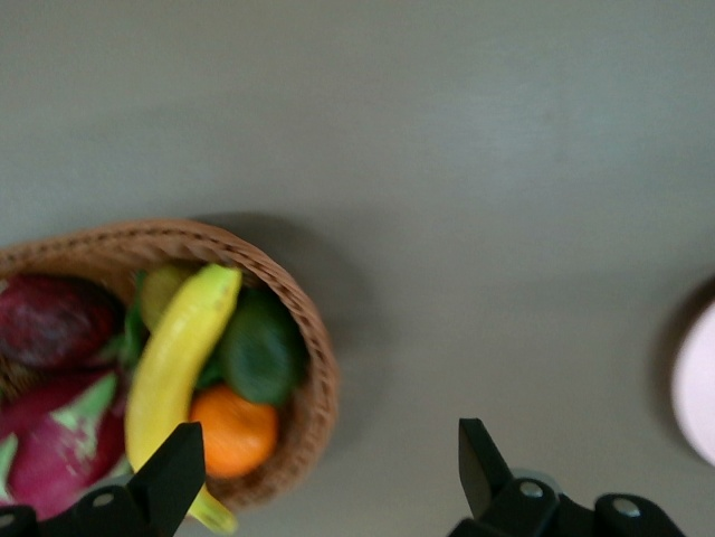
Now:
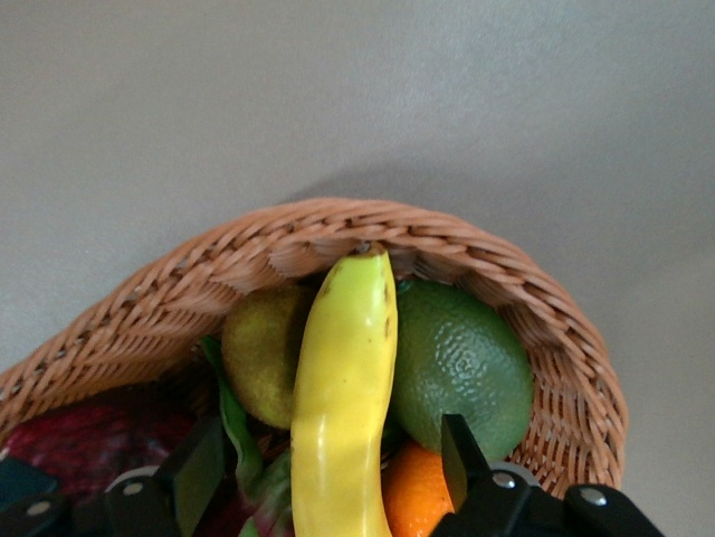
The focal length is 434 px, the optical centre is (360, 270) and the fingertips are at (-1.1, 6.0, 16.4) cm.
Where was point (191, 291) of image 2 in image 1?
[139, 245]
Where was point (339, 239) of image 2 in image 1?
[224, 253]
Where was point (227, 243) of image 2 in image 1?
[164, 230]
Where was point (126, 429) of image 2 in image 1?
[73, 301]
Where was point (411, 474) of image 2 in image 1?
[215, 395]
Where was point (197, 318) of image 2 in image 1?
[140, 258]
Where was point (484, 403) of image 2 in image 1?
[260, 370]
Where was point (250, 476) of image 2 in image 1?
[129, 357]
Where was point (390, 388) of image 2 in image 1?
[214, 340]
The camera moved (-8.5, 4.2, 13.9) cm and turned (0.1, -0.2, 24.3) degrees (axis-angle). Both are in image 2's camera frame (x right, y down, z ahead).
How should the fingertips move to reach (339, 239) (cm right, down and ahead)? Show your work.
Match in image 1: (224, 253)
Lens distortion: small
Without the rotation = (224, 253) rotated by (-0.1, 0.2, -24.3) degrees = (231, 311)
Disparity in x = 231 - 339 = -108 px
Pixels from centre = 231 - 360 = -129 px
Depth = (focal length · move right - pixels from centre · move ahead) / disparity = (434 · (-8.5) - (-129) · 13.9) / (-108) = (-3689 - (-1793.1)) / (-108) = -1895.9 / (-108) = 17.6 cm
Right of the camera = (x - centre x) · depth / focal length = (339 - 360) · 17.6 / 434 = -0.9 cm
Down from the camera = (y - centre y) · depth / focal length = (239 - 270) · 17.6 / 434 = -1.3 cm
Offset = (right, down, depth) - fingertips = (-0.9, -1.3, 17.6) - (-1.1, 6.0, 16.4) = (0.2, -7.3, 1.2) cm
Between the fingers? no
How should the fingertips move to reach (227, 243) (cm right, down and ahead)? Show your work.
Match in image 1: (164, 230)
Lens distortion: small
Without the rotation = (164, 230) rotated by (-0.1, 0.2, -24.3) degrees = (167, 315)
Disparity in y = 315 - 243 = 72 px
Pixels from centre = 315 - 270 = 45 px
Depth = (focal length · move down - pixels from centre · move ahead) / disparity = (434 · 4.2 - 45 · 13.9) / 72 = (1822.8 - 625.5) / 72 = 1197.3 / 72 = 16.6 cm
Right of the camera = (x - centre x) · depth / focal length = (227 - 360) · 16.6 / 434 = -5.1 cm
Down from the camera = (y - centre y) · depth / focal length = (243 - 270) · 16.6 / 434 = -1.0 cm
Offset = (right, down, depth) - fingertips = (-5.1, -1.0, 16.6) - (-1.1, 6.0, 16.4) = (-4.0, -7.0, 0.2) cm
Between the fingers? no
